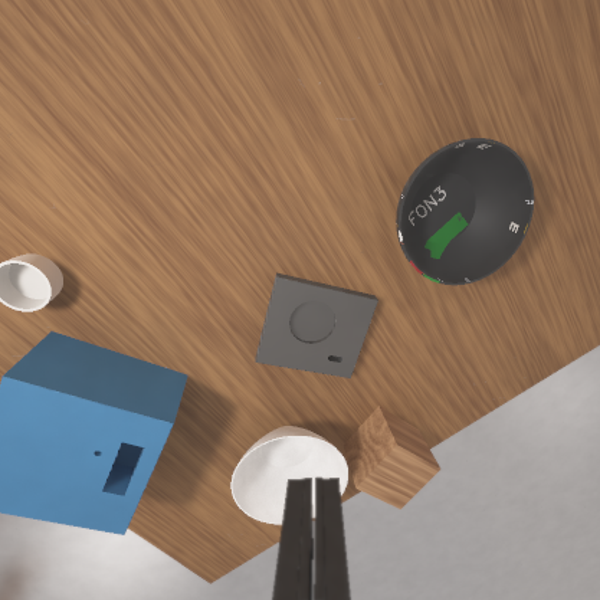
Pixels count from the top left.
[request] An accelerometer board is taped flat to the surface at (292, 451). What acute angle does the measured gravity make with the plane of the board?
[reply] 90 deg
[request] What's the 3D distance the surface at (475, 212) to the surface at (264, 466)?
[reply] 0.266 m
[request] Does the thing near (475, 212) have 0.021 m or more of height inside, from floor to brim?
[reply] yes
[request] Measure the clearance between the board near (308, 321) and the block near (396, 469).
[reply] 0.047 m
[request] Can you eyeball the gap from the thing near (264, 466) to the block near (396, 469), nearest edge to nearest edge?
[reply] 0.007 m
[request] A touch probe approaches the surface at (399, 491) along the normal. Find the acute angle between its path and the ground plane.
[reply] 90 deg
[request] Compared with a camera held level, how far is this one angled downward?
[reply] 69 deg
